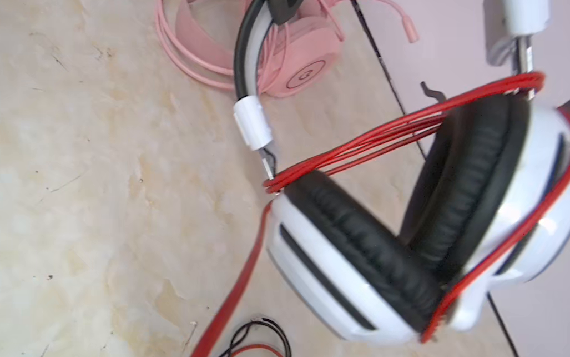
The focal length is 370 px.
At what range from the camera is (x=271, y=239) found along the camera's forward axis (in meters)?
0.219

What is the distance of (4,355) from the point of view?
248 millimetres

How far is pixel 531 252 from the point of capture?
200mm

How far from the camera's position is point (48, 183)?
30.2 cm

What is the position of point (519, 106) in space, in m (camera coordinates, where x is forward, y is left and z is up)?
(0.208, -0.100, 0.030)

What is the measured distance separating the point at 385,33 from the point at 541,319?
18.65 inches

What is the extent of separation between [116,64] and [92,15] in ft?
0.199

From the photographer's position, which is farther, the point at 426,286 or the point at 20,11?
the point at 20,11

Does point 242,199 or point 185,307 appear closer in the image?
point 185,307

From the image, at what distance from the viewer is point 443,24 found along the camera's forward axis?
2.202 ft

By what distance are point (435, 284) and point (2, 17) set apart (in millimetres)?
414

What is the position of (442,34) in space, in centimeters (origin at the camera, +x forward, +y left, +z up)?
(67.6, -22.8, 20.9)

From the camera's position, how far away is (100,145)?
0.345 metres

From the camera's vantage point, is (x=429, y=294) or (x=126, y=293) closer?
(x=429, y=294)

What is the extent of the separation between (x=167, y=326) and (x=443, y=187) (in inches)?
10.24

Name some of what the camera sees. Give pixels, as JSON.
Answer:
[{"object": "red cable", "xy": [226, 311]}]

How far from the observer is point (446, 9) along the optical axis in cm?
66.4

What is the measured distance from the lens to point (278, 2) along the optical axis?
0.813ft
